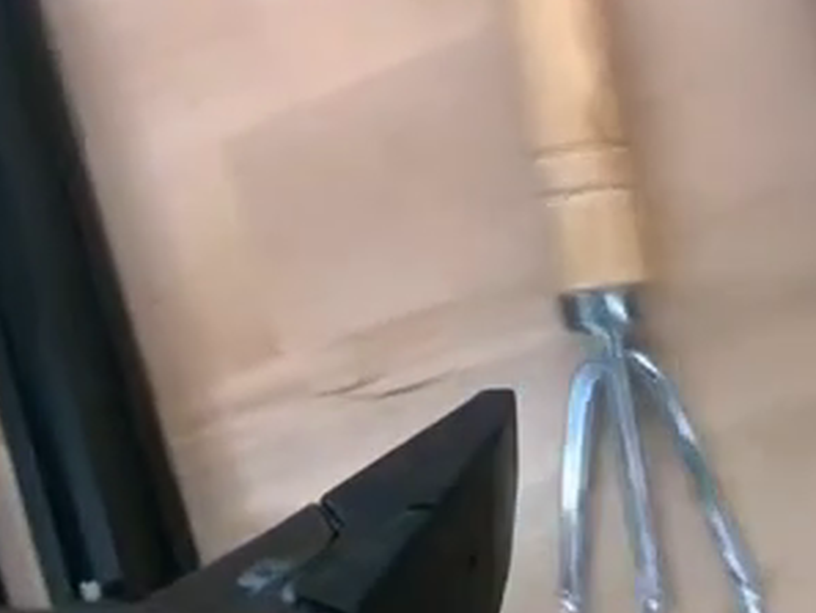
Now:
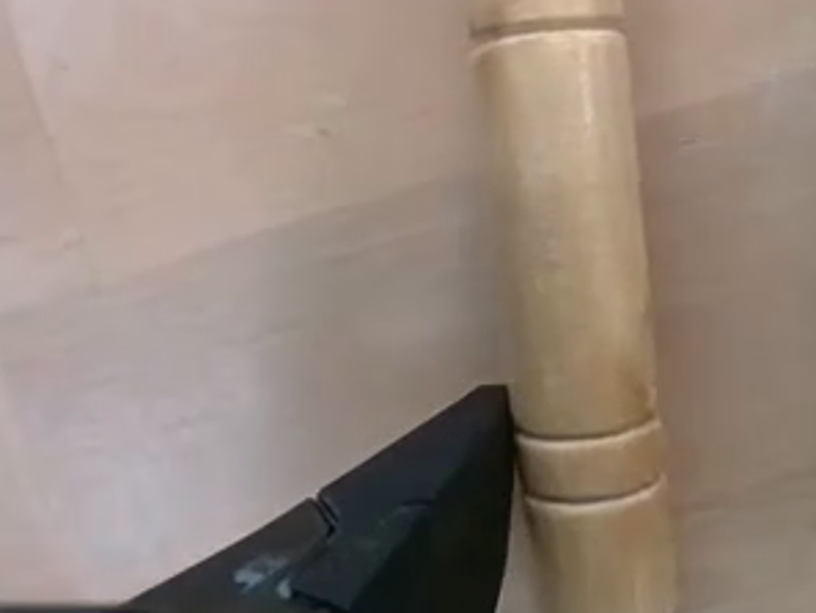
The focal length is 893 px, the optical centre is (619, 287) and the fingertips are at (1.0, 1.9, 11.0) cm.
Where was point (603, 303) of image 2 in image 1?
[573, 68]
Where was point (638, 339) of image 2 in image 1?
[599, 90]
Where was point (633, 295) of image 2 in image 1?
[594, 61]
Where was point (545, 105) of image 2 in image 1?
out of view
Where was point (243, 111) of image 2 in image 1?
out of view
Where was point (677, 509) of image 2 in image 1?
[655, 228]
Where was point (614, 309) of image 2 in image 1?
[580, 70]
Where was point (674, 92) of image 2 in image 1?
out of view
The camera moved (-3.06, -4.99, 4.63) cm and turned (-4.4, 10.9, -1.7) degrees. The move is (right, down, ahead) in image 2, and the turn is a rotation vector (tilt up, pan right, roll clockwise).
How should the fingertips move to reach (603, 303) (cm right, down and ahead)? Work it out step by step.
In image 1: (573, 68)
Lens distortion: small
Without the rotation = (573, 68) rotated by (4.4, -10.9, 1.7) degrees = (404, -18)
Disparity in y = -18 - 303 = -321 px
Pixels from centre = -18 - 287 = -305 px
Depth = (focal length · move down - pixels from centre · move ahead) / disparity = (893 · (-4.99) - (-305) · 4.63) / (-321) = (-4456.07 - (-1412.15)) / (-321) = -3043.92 / (-321) = 9.5 cm
Right of the camera = (x - centre x) · depth / focal length = (603 - 619) · 9.5 / 893 = -0.2 cm
Down from the camera = (y - centre y) · depth / focal length = (303 - 287) · 9.5 / 893 = 0.2 cm
Offset = (right, down, depth) - fingertips = (-0.2, 0.2, 9.5) - (1.0, 1.9, 11.0) = (-1.2, -1.7, -1.5) cm
Between the fingers? no
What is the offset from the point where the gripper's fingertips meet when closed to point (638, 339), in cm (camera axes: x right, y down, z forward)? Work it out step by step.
In image 1: (599, 90)
Lens distortion: small
Without the rotation = (599, 90) rotated by (4.4, -10.9, 1.7) degrees = (431, 8)
Disparity in y = 8 - 339 = -331 px
Pixels from centre = 8 - 287 = -279 px
Depth = (focal length · move down - pixels from centre · move ahead) / disparity = (893 · (-4.99) - (-279) · 4.63) / (-331) = (-4456.07 - (-1291.77)) / (-331) = -3164.3 / (-331) = 9.6 cm
Right of the camera = (x - centre x) · depth / focal length = (638 - 619) · 9.6 / 893 = 0.2 cm
Down from the camera = (y - centre y) · depth / focal length = (339 - 287) · 9.6 / 893 = 0.6 cm
Offset = (right, down, depth) - fingertips = (0.2, 0.6, 9.6) - (1.0, 1.9, 11.0) = (-0.8, -1.3, -1.4) cm
Between the fingers? maybe
